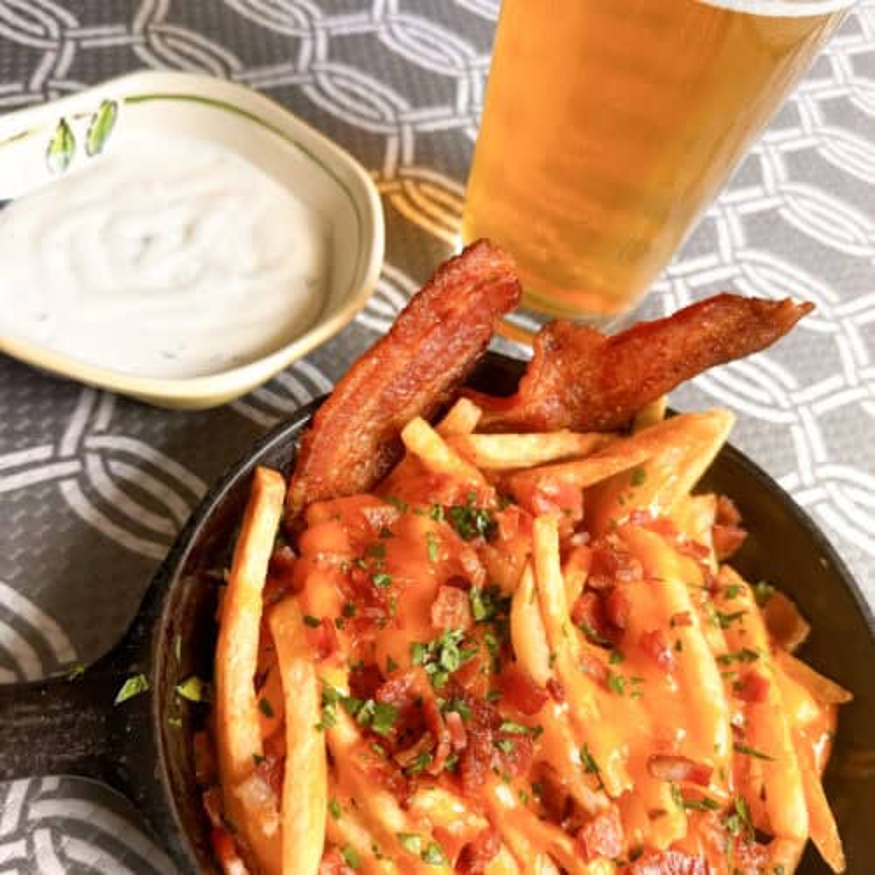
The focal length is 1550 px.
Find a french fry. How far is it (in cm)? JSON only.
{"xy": [571, 660], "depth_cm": 33.8}
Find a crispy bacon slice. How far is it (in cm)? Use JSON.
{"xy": [630, 364], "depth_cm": 38.0}
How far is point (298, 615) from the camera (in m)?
0.341
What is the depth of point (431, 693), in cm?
33.4
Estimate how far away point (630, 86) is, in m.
0.391
